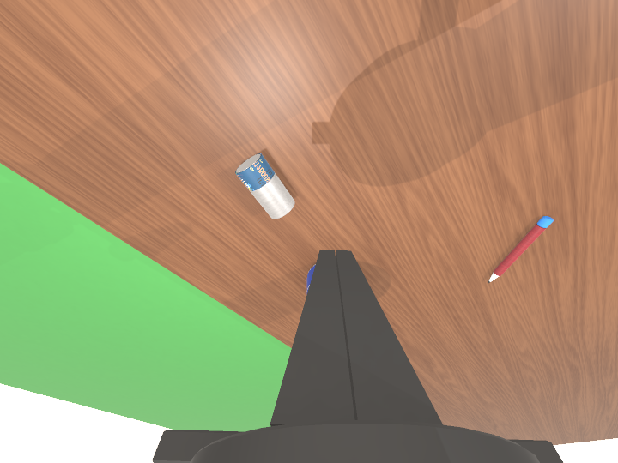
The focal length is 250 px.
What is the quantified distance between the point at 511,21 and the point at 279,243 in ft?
0.787

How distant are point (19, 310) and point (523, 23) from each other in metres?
2.962

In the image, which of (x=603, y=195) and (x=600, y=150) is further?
(x=603, y=195)

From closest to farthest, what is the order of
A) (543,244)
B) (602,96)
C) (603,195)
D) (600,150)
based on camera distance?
(602,96) < (600,150) < (603,195) < (543,244)

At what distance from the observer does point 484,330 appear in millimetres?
374

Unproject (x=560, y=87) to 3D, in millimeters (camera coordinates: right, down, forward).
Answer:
(175, -101, 173)

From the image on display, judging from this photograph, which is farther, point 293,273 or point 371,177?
point 293,273

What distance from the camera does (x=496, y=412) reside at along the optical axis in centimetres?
61.4

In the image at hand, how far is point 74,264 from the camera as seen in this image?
1539 millimetres

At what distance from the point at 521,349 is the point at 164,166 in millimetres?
572

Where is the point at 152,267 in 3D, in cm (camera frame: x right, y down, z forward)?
(-98.1, 22.9, 155.3)

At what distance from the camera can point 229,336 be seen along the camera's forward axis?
2.076 m

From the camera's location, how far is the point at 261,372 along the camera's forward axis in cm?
252.3

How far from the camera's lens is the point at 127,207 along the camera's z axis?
239 mm

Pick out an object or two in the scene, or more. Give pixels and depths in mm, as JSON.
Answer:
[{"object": "pen", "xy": [521, 247], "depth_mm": 258}, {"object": "battery", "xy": [265, 186], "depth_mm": 196}]

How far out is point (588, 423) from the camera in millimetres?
661

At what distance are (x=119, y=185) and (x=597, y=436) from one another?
1.338 m

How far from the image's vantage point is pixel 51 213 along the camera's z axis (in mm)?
1295
